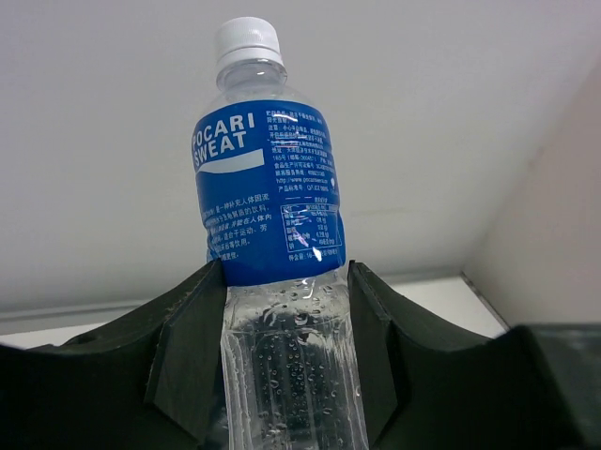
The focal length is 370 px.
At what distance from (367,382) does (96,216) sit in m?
0.512

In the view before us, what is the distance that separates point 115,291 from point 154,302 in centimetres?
57.4

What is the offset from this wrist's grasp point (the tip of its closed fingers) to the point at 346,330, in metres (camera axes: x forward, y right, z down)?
(-0.004, 0.023, 0.023)

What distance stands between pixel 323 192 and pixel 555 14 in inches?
23.85

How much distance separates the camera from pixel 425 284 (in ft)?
2.533

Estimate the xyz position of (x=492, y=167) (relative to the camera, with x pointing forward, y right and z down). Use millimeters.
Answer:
(702, 362, -112)

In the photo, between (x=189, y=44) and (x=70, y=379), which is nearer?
(x=70, y=379)

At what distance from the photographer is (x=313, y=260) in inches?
5.63

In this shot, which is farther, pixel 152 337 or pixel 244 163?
pixel 244 163

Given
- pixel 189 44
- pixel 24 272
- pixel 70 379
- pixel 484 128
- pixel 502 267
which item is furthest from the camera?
pixel 502 267

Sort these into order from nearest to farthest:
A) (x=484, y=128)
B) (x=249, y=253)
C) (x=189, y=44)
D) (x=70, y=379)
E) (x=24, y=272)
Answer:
(x=70, y=379) → (x=249, y=253) → (x=189, y=44) → (x=24, y=272) → (x=484, y=128)

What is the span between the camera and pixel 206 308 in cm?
11.5

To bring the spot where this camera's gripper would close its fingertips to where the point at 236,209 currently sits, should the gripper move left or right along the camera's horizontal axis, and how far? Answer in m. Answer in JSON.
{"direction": "left", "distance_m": 0.020}

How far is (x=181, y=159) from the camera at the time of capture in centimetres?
50.0

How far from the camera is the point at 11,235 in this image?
19.35 inches

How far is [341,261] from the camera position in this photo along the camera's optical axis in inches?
6.00

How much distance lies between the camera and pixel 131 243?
55.7cm

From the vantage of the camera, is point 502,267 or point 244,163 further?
point 502,267

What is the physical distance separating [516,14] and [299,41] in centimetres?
32.4

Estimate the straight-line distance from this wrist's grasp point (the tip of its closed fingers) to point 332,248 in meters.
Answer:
0.021

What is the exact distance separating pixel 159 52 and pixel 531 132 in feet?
2.111

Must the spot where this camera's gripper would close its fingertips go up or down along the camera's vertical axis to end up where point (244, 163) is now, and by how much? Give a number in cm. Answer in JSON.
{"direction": "up", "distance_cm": 4.3}

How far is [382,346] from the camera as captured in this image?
87mm

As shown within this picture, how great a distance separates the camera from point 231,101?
14.8 centimetres

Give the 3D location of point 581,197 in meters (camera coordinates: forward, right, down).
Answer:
(0.651, 0.497, -0.050)

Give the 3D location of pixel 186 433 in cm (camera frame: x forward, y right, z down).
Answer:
(9.5, -3.1, 5.4)

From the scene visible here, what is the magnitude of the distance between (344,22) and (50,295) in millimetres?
584
